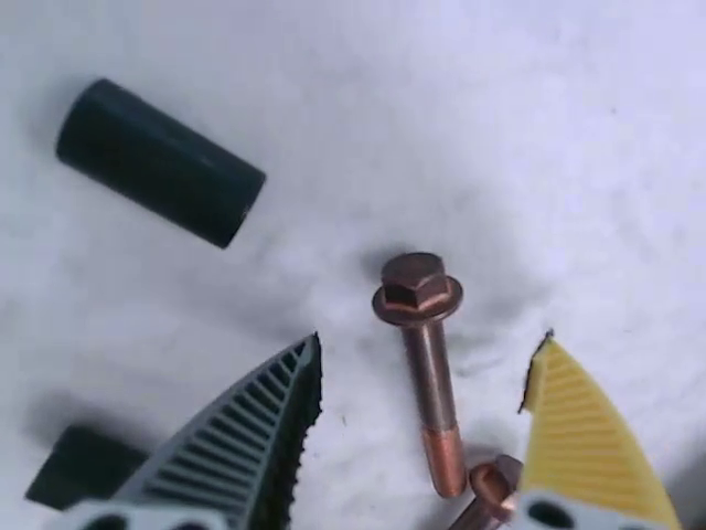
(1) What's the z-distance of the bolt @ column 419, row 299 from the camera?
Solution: 11.8 centimeters.
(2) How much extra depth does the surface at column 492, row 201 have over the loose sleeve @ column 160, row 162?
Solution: 2.1 centimeters.
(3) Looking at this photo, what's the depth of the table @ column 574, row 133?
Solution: 12.2 centimeters.
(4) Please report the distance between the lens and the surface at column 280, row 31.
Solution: 10.9 centimeters.
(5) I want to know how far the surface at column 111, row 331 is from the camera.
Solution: 13.0 centimeters.
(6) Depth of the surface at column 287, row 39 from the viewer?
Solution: 10.9 centimeters.
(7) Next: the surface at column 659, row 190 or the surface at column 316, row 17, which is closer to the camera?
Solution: The surface at column 316, row 17.
